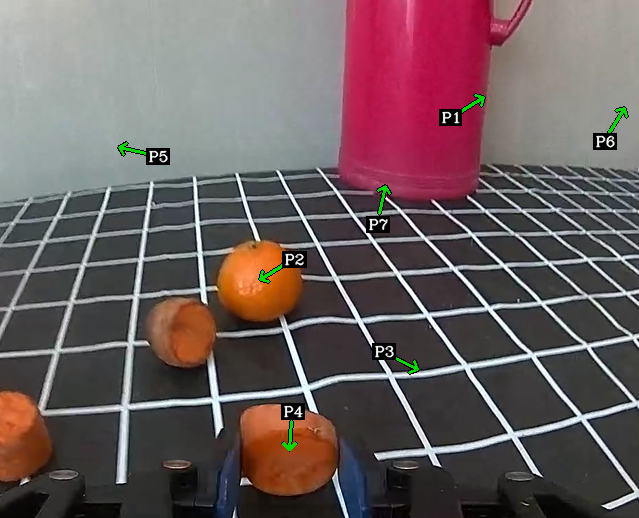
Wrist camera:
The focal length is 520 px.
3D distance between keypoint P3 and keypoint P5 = 15 in
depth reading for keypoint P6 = 23 in
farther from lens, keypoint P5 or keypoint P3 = keypoint P5
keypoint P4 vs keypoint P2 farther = keypoint P2
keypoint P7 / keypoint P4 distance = 13 in
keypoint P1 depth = 17 in
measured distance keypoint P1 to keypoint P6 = 12 in
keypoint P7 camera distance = 17 in
